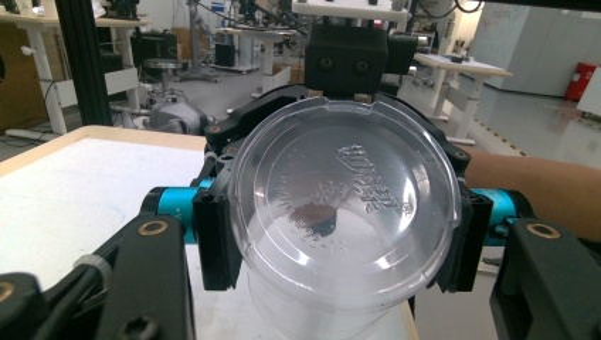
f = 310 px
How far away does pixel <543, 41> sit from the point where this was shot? 445.9 centimetres
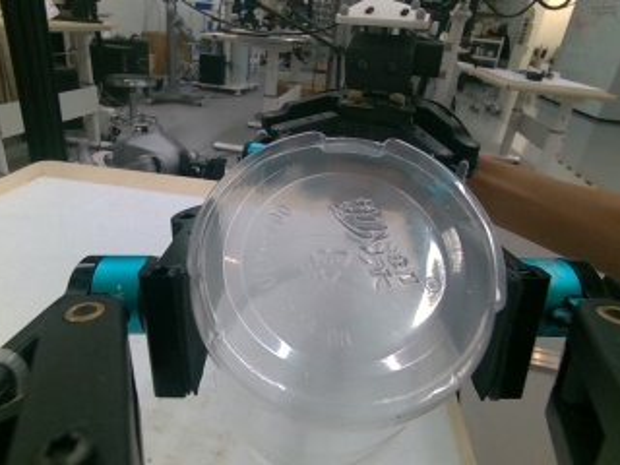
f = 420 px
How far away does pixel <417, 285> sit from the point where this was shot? 8.2 centimetres
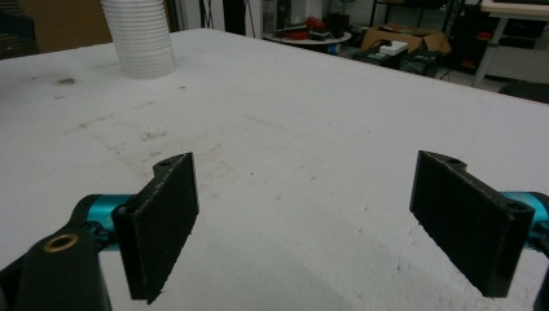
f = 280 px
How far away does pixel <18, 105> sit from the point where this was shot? 30.2 centimetres
